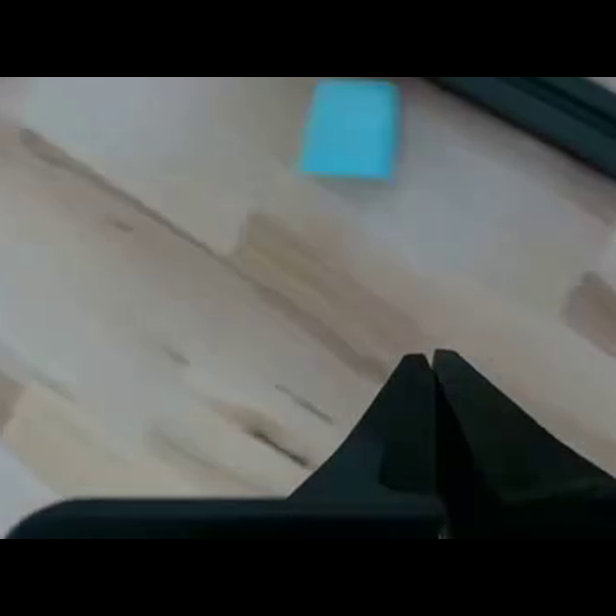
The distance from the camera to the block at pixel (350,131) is 19 cm.
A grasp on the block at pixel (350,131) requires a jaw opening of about 3 cm.
